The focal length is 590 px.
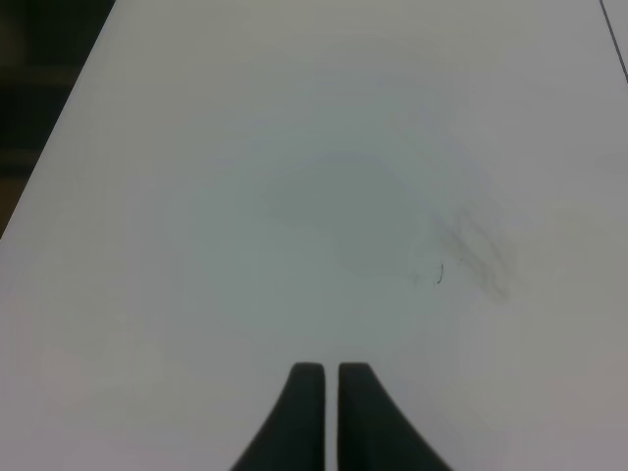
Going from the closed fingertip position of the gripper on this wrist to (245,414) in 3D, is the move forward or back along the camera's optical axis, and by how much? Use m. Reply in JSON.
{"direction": "forward", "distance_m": 0.209}

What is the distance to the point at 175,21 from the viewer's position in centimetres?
50.5

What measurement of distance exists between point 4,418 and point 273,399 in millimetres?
156

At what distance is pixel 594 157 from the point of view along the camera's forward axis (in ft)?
1.326

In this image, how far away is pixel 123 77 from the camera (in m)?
0.476

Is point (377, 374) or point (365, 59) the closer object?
point (377, 374)

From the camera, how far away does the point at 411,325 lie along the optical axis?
352mm

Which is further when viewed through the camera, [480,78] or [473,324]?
[480,78]

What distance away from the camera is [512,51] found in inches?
18.03

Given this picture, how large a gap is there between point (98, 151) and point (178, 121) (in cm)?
6.1

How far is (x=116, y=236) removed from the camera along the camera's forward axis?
400mm

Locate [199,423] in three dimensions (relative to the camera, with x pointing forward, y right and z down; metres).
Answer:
(0.334, -0.067, 0.103)

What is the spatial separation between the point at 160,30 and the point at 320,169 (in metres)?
0.201

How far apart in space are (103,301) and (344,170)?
18.0cm

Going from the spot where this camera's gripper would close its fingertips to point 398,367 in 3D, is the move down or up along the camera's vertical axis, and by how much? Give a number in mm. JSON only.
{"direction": "down", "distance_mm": 43}

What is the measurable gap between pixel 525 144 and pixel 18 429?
0.365 meters

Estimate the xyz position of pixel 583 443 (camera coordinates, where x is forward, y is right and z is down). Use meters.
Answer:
(0.315, 0.139, 0.107)

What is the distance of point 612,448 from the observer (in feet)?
1.032

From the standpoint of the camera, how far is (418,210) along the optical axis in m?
0.392

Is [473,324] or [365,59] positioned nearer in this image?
[473,324]

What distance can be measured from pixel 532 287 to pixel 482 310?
0.034 m

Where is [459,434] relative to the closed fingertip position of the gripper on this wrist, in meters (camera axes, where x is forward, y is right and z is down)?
(0.197, 0.072, 0.074)

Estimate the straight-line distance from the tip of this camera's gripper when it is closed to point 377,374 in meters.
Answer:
0.223

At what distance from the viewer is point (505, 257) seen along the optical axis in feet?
1.215

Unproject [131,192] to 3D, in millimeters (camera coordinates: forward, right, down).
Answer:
(417, -131, -32)
